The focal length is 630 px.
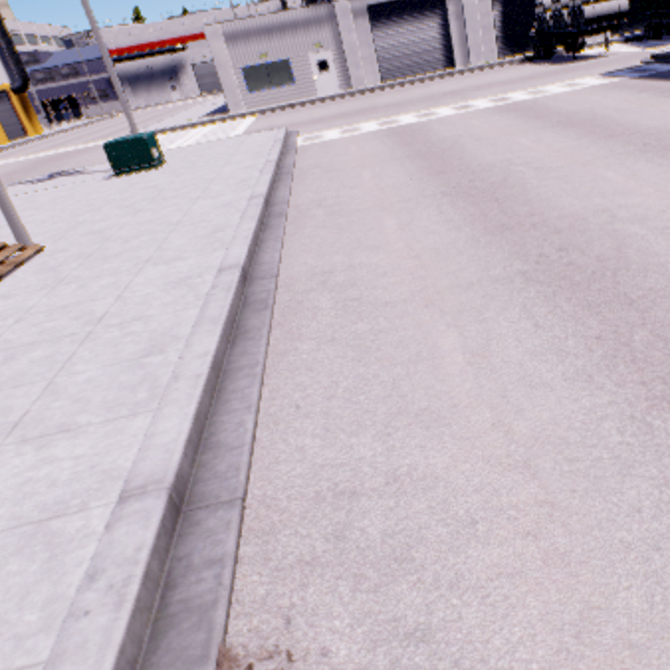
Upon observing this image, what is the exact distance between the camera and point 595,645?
2.57m

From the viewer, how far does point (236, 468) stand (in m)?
4.67

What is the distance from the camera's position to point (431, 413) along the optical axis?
15.7 feet

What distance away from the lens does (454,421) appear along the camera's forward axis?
4.60 m

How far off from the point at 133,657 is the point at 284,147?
2071 centimetres

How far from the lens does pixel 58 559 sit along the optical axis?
389 centimetres

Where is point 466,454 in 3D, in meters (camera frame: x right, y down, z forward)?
(0.90, 0.82, 4.17)

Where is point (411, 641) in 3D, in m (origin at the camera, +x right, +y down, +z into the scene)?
(0.37, 1.48, 2.91)

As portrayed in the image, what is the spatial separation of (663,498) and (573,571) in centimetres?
76

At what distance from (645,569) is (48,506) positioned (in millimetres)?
3746

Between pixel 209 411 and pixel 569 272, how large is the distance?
4.01m

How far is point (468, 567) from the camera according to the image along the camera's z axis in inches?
127

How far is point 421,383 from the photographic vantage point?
17.3 ft

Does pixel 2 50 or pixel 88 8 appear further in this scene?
pixel 2 50

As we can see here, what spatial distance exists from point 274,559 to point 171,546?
0.69 m

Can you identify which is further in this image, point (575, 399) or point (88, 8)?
point (88, 8)

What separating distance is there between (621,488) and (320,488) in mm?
1967

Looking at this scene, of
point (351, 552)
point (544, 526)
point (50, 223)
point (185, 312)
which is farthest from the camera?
point (50, 223)

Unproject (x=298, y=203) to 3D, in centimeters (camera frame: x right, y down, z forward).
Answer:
(-62, -262, 1366)

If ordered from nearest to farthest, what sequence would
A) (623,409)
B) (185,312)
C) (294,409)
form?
(623,409) < (294,409) < (185,312)

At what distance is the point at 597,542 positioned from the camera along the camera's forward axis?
10.2 feet

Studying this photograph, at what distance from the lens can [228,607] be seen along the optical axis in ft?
11.4

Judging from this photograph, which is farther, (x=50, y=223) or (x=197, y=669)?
(x=50, y=223)
